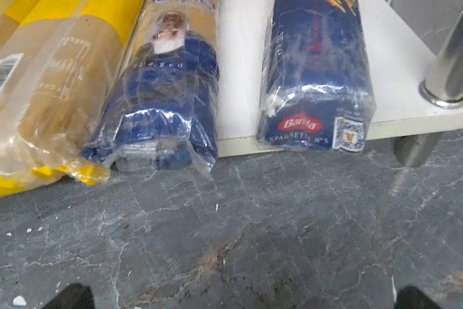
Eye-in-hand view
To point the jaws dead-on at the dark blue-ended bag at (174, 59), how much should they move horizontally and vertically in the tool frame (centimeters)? 4.0 centimeters to the left, 3.3 centimeters up
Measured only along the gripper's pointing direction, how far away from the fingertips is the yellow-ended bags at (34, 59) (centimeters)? About 11.8 centimeters
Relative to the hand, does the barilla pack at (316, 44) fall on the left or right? Right
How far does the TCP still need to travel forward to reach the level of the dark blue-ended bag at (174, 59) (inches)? About 4.9 inches
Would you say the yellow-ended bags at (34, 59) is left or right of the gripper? Left
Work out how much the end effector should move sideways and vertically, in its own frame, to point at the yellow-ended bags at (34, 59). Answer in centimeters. 12.1 centimeters to the left, 3.5 centimeters up
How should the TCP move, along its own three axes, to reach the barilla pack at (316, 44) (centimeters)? 4.4 centimeters to the right, 4.3 centimeters up, 12.0 centimeters forward
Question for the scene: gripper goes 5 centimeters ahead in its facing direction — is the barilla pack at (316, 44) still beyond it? Yep
